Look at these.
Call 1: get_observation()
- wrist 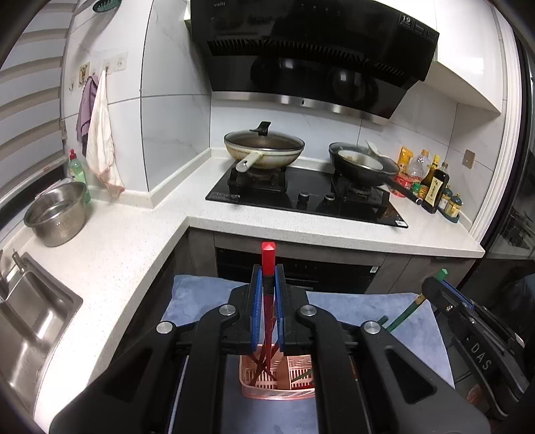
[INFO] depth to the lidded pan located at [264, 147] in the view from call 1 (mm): 712
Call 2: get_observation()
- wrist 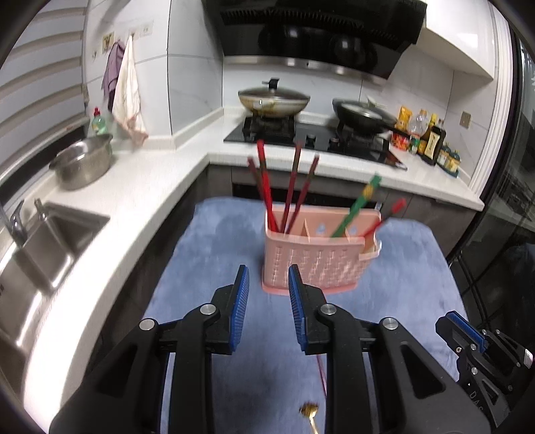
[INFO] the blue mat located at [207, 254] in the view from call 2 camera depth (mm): 409
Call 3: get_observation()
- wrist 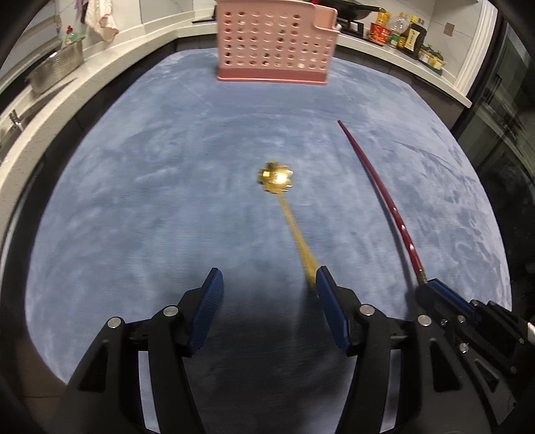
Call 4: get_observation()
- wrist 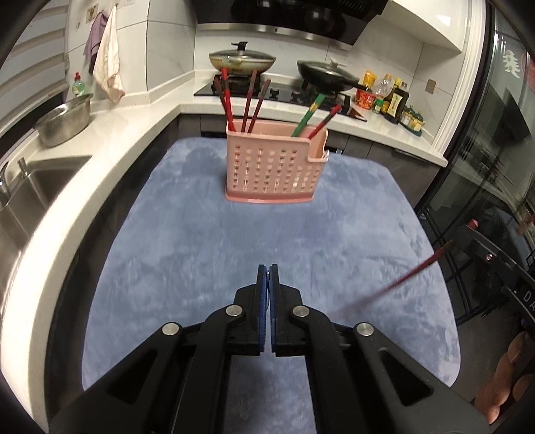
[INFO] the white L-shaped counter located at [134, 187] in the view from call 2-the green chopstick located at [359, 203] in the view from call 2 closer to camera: green chopstick
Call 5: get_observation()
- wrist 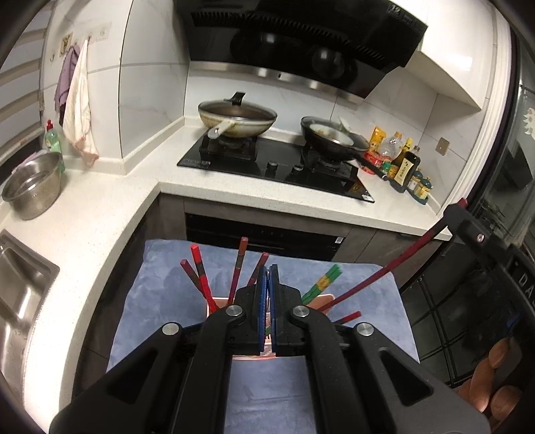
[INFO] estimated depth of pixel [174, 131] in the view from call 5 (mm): 883
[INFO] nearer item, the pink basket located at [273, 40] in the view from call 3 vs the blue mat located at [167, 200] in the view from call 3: blue mat
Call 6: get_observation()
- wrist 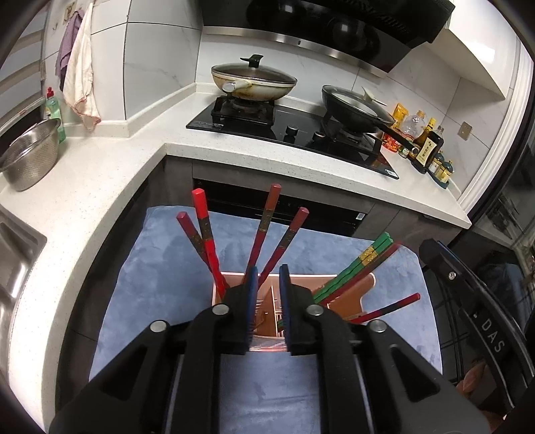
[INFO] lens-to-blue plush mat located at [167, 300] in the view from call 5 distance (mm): 364
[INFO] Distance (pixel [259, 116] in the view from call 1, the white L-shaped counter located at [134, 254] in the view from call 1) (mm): 869
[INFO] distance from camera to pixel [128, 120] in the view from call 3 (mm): 219
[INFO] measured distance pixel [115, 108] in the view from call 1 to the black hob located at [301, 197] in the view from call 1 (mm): 692
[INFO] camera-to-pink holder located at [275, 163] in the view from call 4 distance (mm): 348
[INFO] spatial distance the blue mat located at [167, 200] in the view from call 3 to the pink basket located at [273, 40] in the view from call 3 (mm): 266
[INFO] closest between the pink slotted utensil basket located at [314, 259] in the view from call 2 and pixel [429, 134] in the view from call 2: pink slotted utensil basket located at [314, 259] in the view from call 2
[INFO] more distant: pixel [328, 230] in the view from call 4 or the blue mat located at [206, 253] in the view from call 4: pixel [328, 230] in the view from call 4
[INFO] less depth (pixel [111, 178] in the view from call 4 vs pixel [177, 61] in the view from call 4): pixel [111, 178] in the view from call 4
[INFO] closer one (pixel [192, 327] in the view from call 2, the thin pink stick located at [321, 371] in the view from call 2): pixel [192, 327] in the view from call 2
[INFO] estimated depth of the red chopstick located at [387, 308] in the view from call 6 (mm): 154
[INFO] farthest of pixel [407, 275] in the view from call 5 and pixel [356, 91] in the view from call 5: pixel [407, 275] in the view from call 5
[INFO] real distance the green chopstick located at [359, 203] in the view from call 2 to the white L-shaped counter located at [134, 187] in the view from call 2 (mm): 545
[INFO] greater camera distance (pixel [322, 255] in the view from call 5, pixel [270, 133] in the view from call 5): pixel [270, 133] in the view from call 5
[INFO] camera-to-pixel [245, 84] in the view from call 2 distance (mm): 1002
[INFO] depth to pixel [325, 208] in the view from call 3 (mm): 170
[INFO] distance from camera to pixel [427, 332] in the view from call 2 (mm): 271
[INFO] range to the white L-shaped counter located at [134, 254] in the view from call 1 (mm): 430
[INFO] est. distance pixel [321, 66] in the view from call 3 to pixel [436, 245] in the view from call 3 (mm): 314
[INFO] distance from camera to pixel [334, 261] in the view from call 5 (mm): 845
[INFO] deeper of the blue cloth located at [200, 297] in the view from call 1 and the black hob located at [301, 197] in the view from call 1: black hob
